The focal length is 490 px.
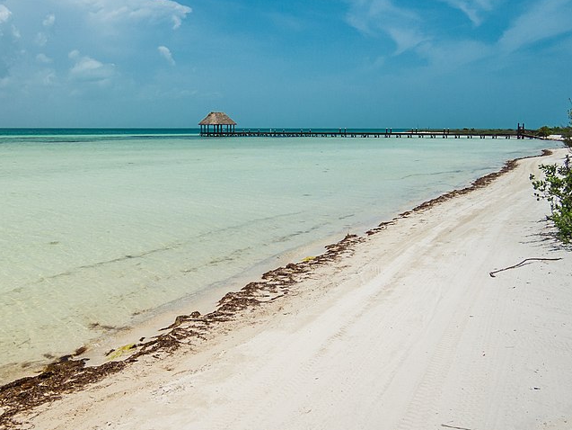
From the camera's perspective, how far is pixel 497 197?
12.1m

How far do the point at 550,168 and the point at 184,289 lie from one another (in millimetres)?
5305

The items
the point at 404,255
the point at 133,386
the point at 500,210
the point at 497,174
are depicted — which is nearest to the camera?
the point at 133,386

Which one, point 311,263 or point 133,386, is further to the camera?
point 311,263

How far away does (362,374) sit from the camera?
3217 mm

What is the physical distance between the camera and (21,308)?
5.66m

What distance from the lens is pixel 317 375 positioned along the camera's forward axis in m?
3.26

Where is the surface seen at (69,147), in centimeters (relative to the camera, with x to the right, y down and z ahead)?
(-2018, -628, 4662)

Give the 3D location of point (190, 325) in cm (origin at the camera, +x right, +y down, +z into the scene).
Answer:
(-91, 106, 483)

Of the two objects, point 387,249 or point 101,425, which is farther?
point 387,249

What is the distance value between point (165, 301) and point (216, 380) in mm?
2646

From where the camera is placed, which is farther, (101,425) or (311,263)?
(311,263)

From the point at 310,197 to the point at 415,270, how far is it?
8574 mm

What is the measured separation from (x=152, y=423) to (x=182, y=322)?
6.86ft

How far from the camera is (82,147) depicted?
49.1m

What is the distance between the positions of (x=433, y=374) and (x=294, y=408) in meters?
0.92

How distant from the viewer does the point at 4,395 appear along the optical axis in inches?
147

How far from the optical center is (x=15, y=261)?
759cm

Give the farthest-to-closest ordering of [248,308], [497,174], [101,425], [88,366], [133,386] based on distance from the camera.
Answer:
[497,174] > [248,308] > [88,366] > [133,386] > [101,425]

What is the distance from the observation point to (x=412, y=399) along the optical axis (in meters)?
2.85

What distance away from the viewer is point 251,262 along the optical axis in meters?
7.47

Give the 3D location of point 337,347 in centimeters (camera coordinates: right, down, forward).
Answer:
(39, 99, 369)

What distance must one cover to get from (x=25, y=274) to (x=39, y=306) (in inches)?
56.9
